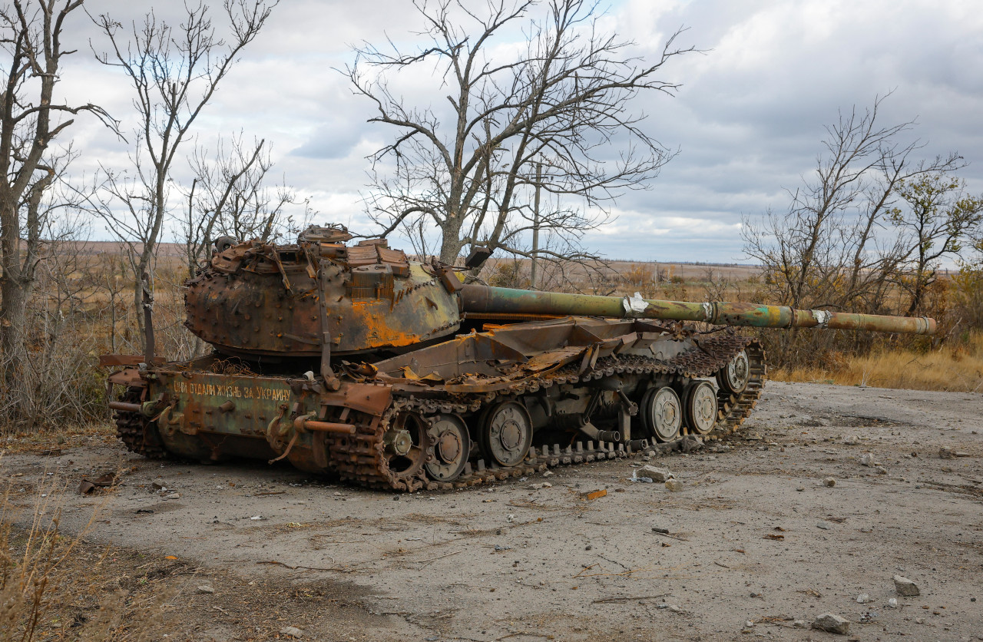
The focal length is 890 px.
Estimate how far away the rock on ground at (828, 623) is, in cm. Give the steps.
Edges: (812, 622), (848, 632)
Real size ~ 18.8 cm
Apparent size = sqrt((848 - 812)**2 + (632 - 622)**2) = 37 px
Distance = focal length * real size / apparent size = 890 * 18.8 / 37 = 452.2 cm
